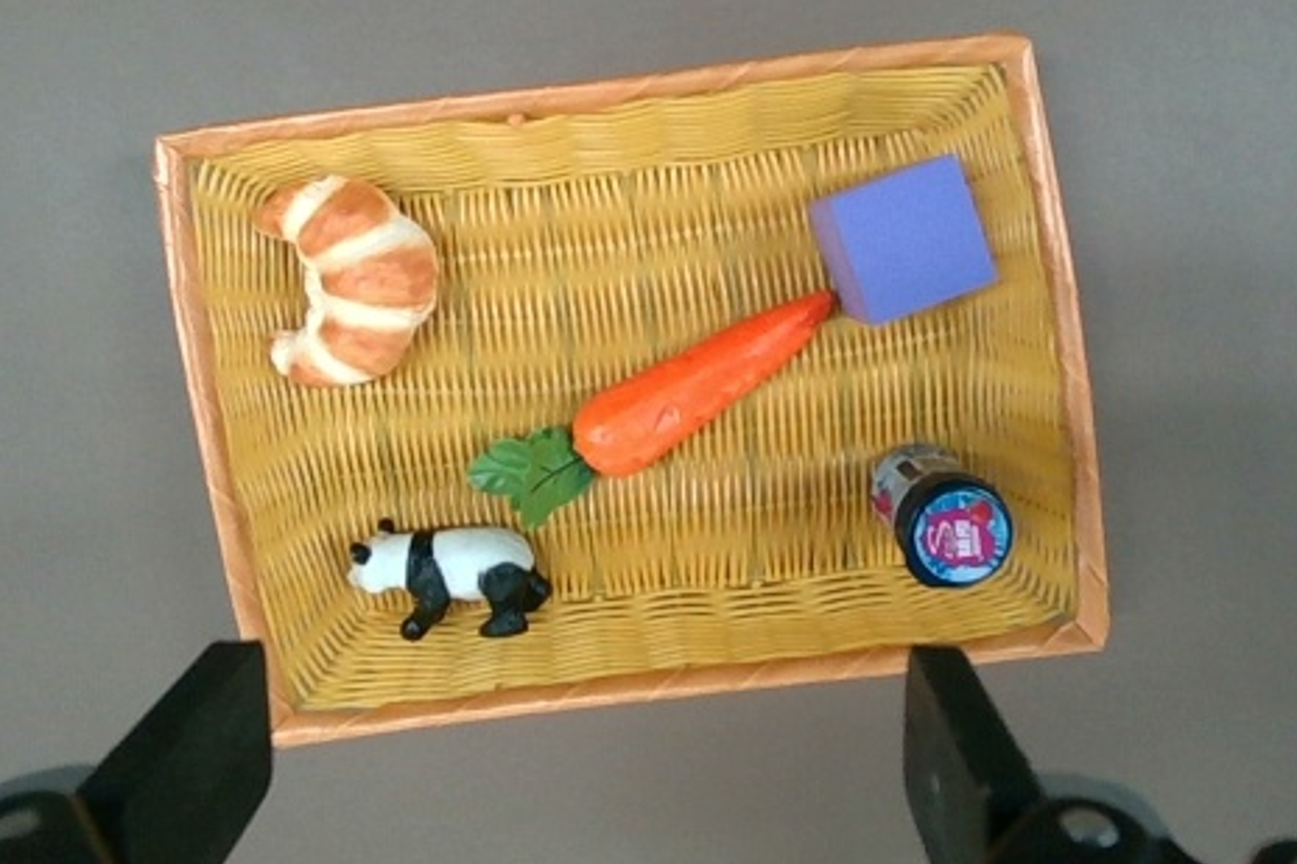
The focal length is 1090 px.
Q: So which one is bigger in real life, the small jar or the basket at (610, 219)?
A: the basket
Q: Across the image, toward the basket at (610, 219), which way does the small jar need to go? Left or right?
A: left
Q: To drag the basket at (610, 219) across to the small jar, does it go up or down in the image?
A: down
